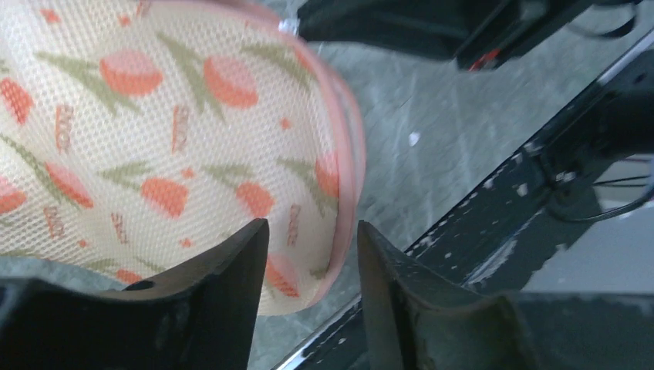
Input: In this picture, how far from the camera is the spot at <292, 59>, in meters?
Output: around 0.163 m
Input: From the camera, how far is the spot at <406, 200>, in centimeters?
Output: around 27.9 cm
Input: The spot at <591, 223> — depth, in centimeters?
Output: around 33.9 cm
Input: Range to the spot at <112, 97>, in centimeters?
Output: around 15.5 cm
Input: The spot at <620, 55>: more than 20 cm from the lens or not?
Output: yes
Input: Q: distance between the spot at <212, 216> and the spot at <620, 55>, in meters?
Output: around 0.437 m
